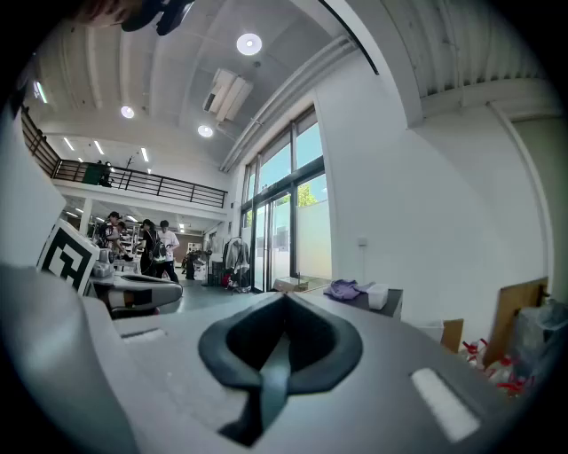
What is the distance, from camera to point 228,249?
3.49m

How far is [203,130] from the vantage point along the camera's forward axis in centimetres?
348.6

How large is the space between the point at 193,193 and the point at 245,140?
276.6 centimetres

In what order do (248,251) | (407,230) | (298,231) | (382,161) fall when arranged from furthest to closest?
1. (248,251)
2. (298,231)
3. (382,161)
4. (407,230)

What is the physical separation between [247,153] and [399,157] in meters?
4.43

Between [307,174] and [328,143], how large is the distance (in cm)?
71.9

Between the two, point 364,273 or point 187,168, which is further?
point 187,168

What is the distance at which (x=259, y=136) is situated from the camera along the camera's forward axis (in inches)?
141.19

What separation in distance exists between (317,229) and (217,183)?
15.777 ft

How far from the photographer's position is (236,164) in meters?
5.03

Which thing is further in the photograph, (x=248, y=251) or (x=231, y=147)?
(x=231, y=147)

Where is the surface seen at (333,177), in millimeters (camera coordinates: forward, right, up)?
(1650, 636, 622)

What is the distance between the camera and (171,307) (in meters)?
1.79

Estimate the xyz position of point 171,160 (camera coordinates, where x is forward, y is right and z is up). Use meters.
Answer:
(3.846, -4.282, 2.456)

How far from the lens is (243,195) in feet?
15.42

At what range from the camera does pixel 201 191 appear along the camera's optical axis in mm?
4636

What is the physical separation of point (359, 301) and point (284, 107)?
400.6cm

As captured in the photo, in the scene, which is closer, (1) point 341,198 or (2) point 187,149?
(1) point 341,198

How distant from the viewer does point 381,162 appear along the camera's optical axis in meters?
1.19

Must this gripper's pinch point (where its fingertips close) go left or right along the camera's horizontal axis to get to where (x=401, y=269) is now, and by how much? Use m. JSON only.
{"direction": "right", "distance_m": 1.067}

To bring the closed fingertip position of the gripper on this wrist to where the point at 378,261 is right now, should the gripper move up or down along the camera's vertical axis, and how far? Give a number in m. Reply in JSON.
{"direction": "down", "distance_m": 0.303}

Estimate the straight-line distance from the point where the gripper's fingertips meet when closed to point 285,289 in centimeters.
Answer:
193.3

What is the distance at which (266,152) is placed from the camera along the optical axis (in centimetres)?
399.4

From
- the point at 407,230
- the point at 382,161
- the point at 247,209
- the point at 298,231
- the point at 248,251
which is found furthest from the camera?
the point at 247,209

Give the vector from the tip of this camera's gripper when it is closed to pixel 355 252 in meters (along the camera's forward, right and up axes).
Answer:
(1.210, 0.760, -0.241)

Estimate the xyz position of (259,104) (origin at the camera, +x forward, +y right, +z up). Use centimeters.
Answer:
(298.8, -72.1, 343.4)

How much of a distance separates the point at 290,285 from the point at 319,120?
276.2 cm
